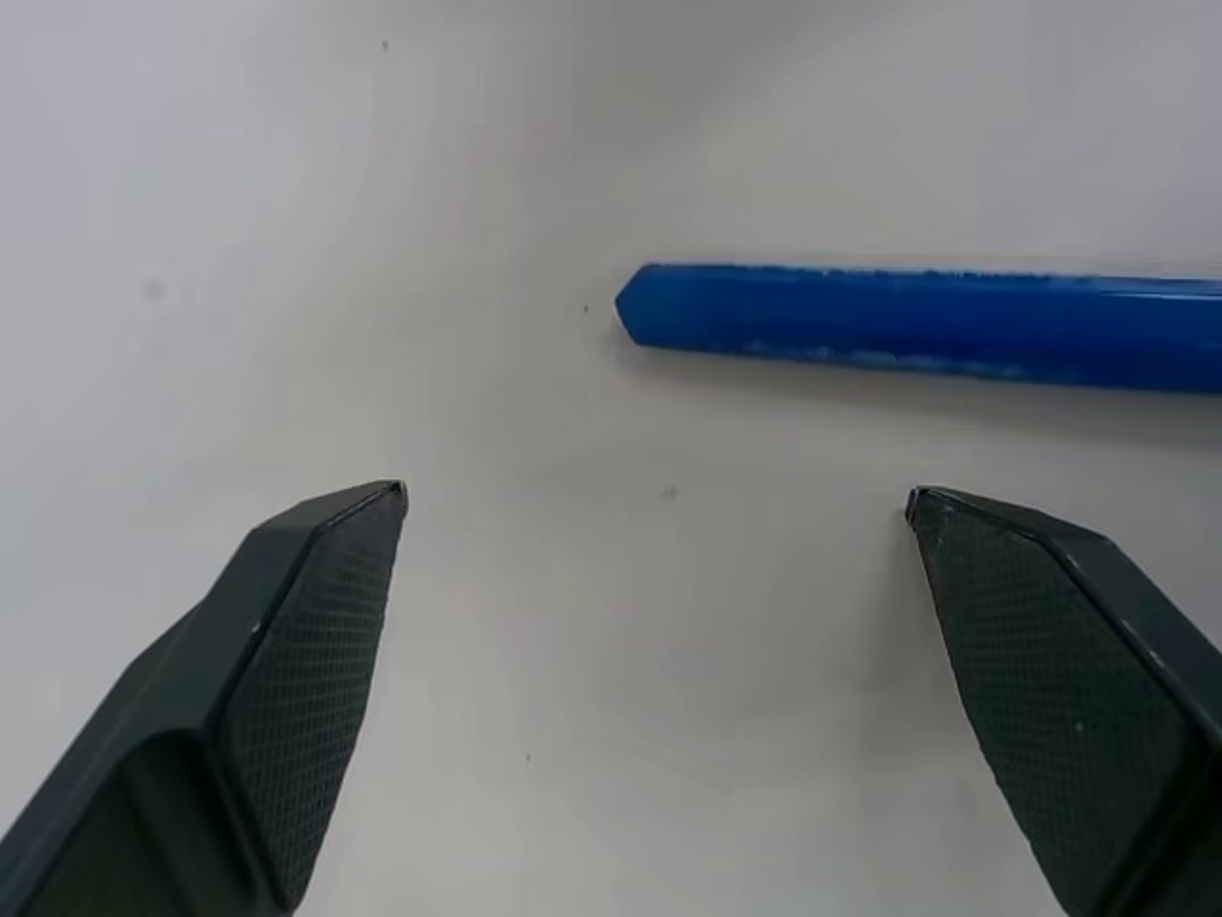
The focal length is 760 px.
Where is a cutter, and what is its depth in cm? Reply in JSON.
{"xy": [917, 329], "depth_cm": 10.1}
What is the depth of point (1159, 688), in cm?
6.0
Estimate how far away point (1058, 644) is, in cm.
7.0
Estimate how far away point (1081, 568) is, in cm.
7.0
